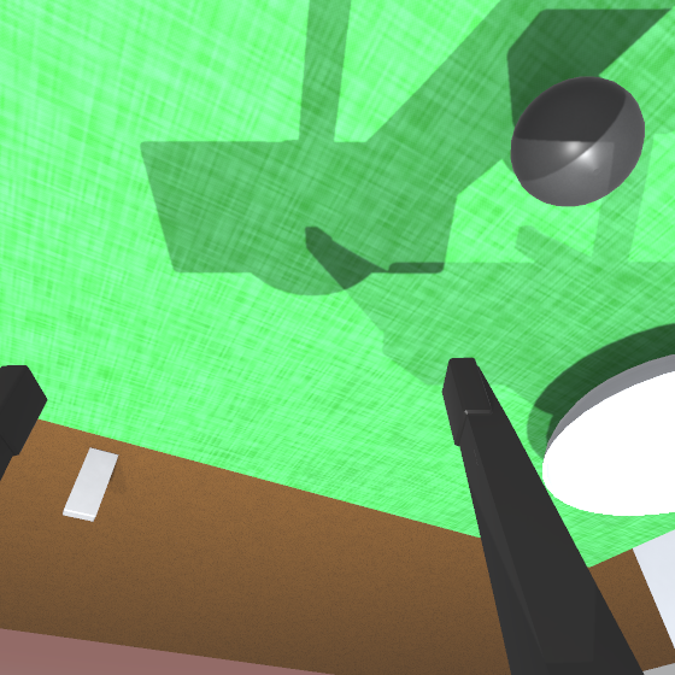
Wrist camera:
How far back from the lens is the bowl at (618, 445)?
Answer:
Approx. 382 millimetres.
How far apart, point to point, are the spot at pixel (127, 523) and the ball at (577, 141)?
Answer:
Approx. 2607 millimetres.
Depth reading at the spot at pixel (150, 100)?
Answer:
Approx. 212 millimetres.
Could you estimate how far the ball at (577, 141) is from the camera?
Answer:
Approx. 178 millimetres.
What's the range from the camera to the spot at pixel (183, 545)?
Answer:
Approx. 2515 millimetres.
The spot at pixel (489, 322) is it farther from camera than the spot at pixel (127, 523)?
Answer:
No.
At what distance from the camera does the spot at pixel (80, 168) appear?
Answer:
Approx. 233 millimetres.
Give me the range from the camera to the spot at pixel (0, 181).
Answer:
Approx. 238 millimetres.
